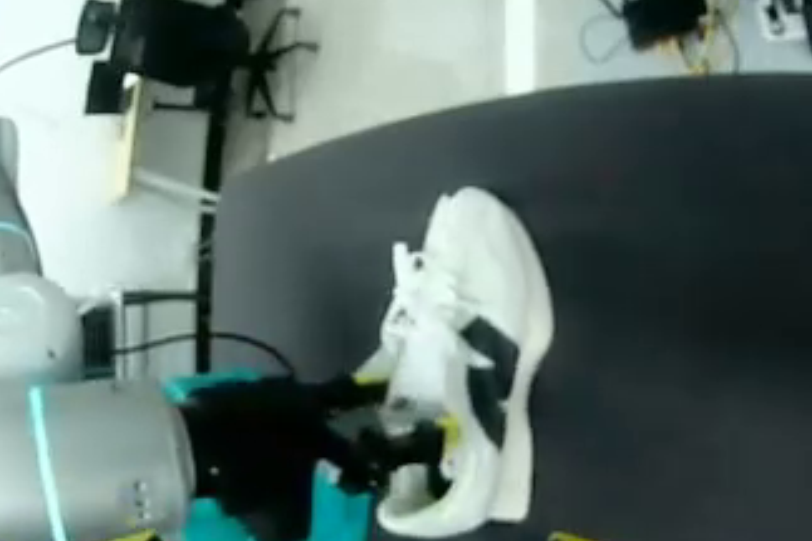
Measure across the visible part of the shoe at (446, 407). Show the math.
Actual size ≈ 28.8 cm
Edges: (429, 535), (476, 189)
Apparent size = sqrt((476 - 429)^2 + (535 - 189)^2) = 349 px
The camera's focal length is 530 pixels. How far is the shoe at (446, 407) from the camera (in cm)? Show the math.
Depth = focal length * actual size / apparent size = 530 * 28.8 / 349 = 43.7 cm
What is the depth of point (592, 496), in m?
0.376
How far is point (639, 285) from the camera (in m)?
0.340
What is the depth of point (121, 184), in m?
2.528
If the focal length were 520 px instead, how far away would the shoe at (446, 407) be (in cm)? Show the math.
Depth = focal length * actual size / apparent size = 520 * 28.8 / 349 = 42.9 cm
